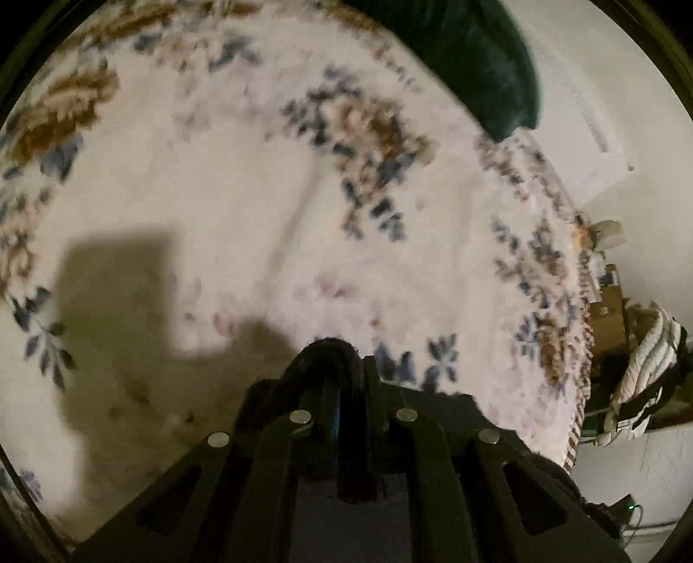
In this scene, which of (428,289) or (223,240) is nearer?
(223,240)

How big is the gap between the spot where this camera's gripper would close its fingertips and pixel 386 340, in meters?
0.085

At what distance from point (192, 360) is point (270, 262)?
0.275 ft

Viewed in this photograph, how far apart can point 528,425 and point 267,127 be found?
1.633ft

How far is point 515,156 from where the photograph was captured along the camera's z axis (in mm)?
522

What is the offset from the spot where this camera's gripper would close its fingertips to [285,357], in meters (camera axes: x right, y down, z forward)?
(-0.041, 0.007, 0.039)

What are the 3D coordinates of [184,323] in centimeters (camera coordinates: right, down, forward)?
(-10.1, 1.8, 14.2)

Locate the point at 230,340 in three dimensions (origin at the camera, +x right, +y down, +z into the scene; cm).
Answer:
(-7.4, 2.9, 15.4)

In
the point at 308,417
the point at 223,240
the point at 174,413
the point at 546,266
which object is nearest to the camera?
the point at 308,417

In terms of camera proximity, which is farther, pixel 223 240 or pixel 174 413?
pixel 223 240

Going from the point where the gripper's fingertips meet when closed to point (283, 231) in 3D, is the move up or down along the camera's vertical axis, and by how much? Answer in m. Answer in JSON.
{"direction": "up", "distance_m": 0.079}

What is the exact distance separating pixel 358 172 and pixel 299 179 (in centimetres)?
6.2

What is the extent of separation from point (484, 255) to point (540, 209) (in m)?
0.391

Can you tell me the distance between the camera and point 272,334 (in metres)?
0.168

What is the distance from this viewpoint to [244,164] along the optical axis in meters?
0.179

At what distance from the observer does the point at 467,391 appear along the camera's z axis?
24.5cm

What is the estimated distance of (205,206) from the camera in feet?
0.525

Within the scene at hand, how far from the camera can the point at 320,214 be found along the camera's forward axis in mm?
204

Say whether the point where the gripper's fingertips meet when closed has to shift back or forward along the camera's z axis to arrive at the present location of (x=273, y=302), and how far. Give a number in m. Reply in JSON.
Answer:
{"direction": "forward", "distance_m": 0.042}

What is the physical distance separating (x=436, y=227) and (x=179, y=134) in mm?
264

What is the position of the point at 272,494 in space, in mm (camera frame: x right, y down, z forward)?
(-16, 42, 43)

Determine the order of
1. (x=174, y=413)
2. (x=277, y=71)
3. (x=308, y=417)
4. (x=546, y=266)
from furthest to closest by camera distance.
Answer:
(x=546, y=266)
(x=277, y=71)
(x=174, y=413)
(x=308, y=417)

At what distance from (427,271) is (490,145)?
1.356ft

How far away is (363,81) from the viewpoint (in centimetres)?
27.7

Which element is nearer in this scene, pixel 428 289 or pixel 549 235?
pixel 428 289

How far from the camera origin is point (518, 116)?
1.464 ft

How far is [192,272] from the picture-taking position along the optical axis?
0.150 meters
